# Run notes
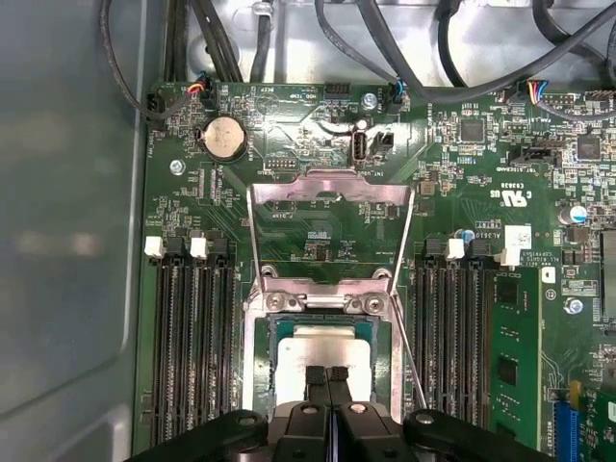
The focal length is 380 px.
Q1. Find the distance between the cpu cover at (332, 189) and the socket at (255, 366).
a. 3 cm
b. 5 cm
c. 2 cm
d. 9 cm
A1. d

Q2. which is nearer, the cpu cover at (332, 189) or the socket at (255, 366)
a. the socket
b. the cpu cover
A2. b

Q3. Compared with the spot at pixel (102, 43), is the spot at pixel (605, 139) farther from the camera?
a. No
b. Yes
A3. b

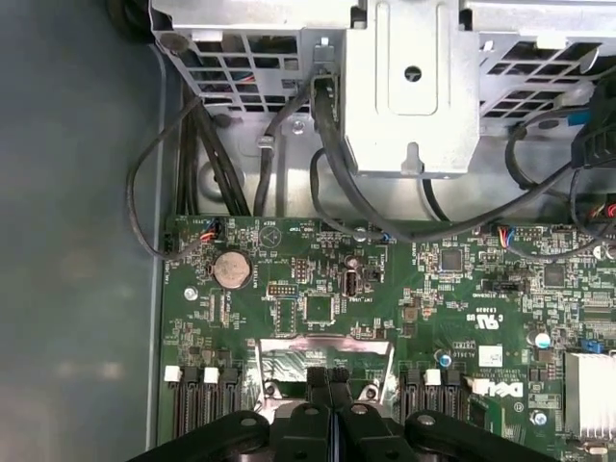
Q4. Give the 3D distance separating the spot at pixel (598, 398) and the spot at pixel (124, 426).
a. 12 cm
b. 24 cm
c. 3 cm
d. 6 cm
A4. b

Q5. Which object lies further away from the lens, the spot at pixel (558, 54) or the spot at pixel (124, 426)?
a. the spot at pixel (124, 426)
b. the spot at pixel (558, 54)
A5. a

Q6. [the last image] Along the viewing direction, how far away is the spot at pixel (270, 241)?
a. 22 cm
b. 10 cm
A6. a

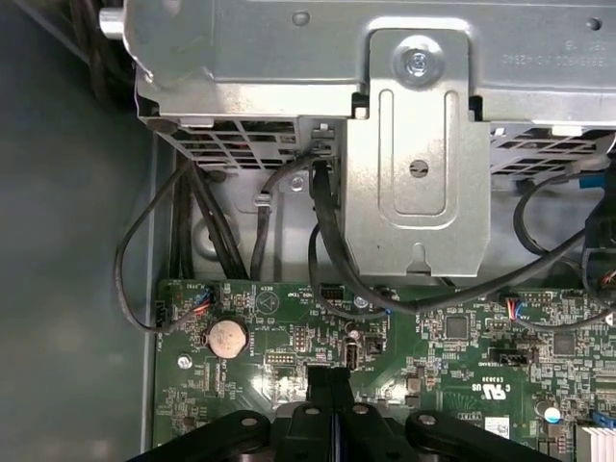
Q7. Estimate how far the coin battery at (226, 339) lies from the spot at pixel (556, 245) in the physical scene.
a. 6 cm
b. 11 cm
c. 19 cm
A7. c

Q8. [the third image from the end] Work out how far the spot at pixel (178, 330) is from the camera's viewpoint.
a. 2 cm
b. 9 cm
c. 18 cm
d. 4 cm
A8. c

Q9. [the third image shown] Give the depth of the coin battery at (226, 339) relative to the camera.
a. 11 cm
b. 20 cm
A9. b

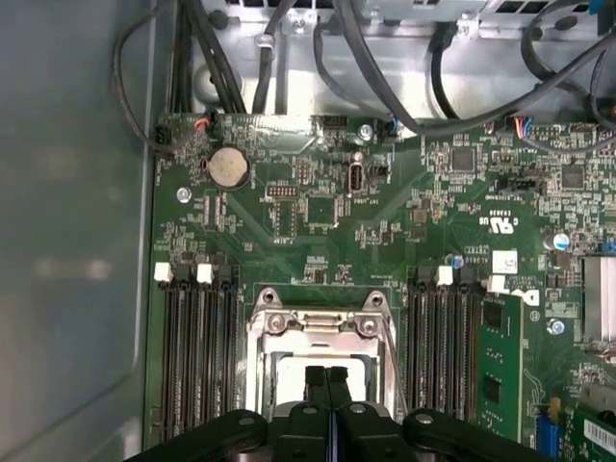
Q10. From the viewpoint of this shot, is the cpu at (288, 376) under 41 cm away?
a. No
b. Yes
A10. b

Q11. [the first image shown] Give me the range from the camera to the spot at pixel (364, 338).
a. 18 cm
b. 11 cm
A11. a

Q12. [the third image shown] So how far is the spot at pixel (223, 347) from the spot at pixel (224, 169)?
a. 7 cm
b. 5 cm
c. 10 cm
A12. c

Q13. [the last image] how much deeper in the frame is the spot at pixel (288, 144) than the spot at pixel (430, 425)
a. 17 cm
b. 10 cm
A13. b

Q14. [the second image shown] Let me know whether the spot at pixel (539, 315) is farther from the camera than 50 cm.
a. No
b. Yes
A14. a

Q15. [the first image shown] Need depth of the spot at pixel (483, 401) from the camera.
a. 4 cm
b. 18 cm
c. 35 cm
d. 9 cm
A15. b

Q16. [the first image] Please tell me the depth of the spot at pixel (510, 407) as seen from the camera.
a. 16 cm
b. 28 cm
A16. a

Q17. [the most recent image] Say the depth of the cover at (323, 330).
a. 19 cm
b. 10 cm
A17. a

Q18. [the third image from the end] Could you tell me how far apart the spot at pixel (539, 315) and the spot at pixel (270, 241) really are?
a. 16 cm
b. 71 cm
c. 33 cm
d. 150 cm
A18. a

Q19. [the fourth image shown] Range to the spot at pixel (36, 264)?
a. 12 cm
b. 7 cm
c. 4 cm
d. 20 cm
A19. a

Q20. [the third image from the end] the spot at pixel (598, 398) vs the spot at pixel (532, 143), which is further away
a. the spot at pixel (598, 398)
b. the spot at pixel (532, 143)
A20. b

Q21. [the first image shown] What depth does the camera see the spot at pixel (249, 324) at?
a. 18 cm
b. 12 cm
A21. a

